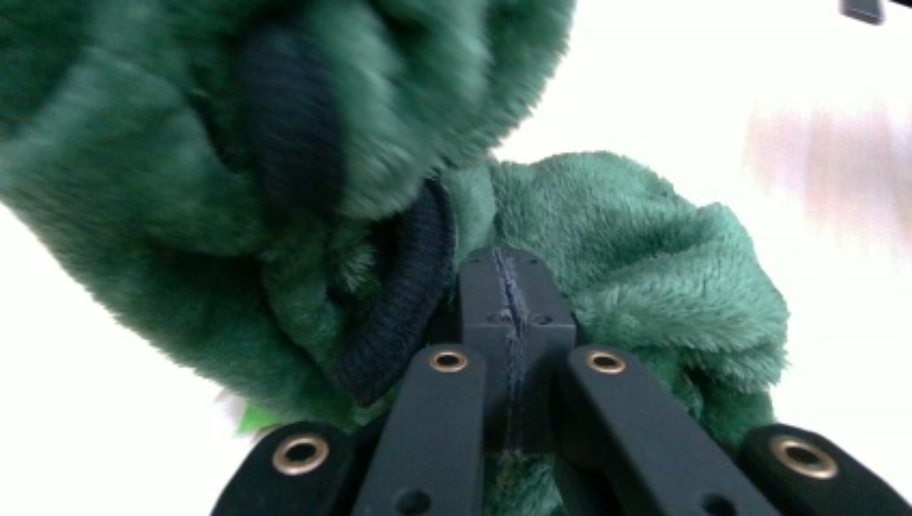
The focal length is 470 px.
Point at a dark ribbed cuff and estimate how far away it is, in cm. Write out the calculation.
Position in the image: (403, 291)
Endpoints: (362, 403), (446, 195)
Apparent size = √((446 - 362)² + (403 - 195)²) = 224 px
True size ≈ 4.4 cm
Depth = focal length · true size / apparent size = 470 · 4.4 / 224 = 9.2 cm
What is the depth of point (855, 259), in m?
0.167
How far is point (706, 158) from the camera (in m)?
0.190
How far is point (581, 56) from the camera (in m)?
0.217
